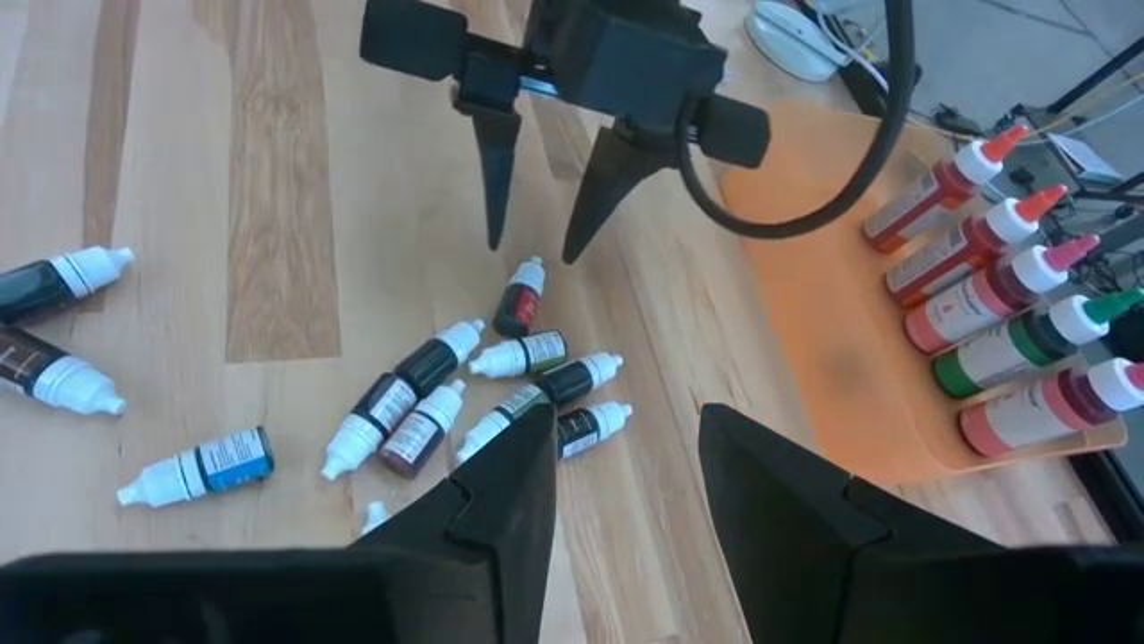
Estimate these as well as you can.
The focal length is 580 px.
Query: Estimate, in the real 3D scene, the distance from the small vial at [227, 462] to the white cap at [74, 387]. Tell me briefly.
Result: About 6 cm.
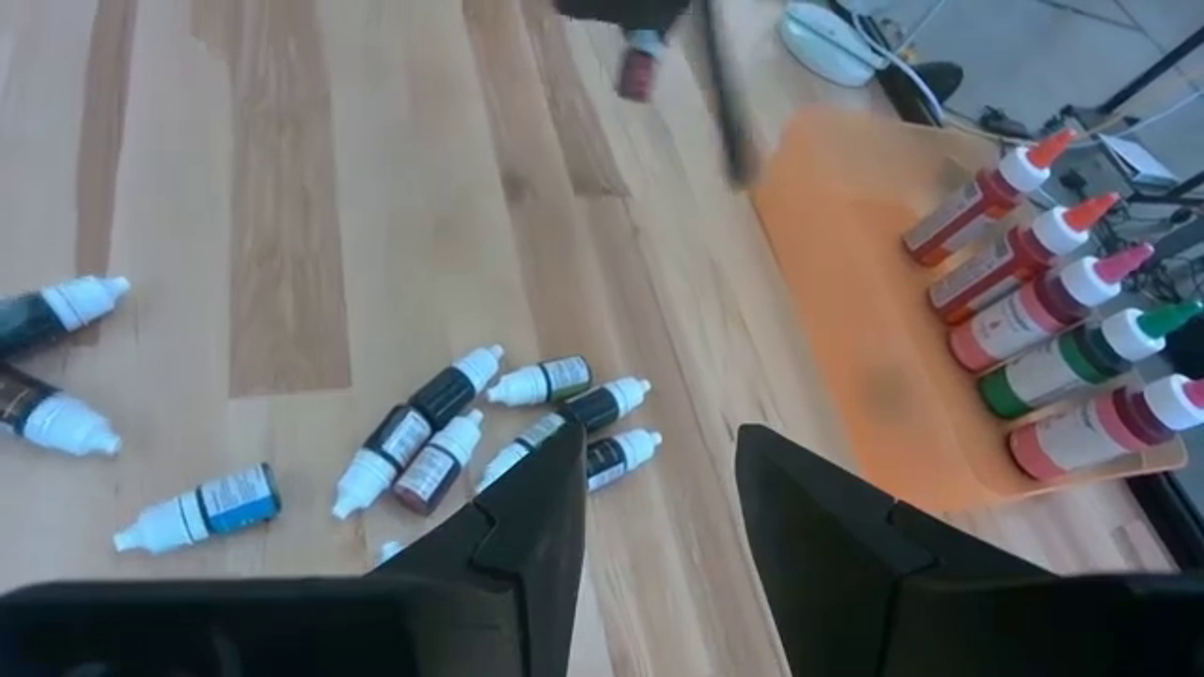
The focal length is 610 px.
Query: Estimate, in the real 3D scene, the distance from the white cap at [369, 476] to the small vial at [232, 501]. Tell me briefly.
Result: About 5 cm.
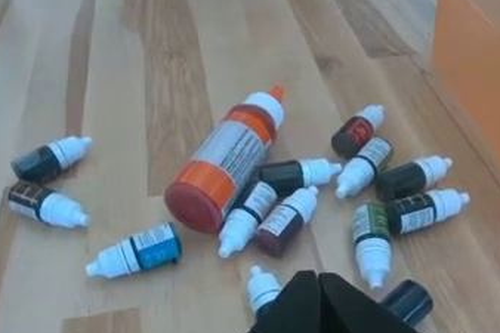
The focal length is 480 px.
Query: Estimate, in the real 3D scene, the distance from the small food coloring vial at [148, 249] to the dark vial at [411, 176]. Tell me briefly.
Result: About 15 cm.
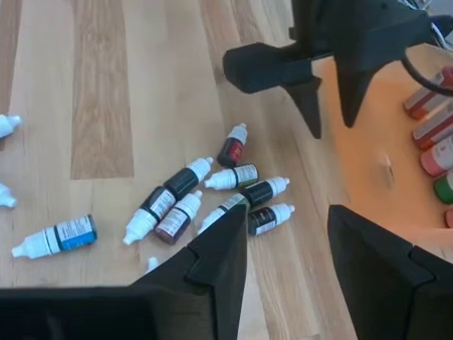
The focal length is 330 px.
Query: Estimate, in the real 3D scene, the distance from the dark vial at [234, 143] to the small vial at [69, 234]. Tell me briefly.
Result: About 15 cm.
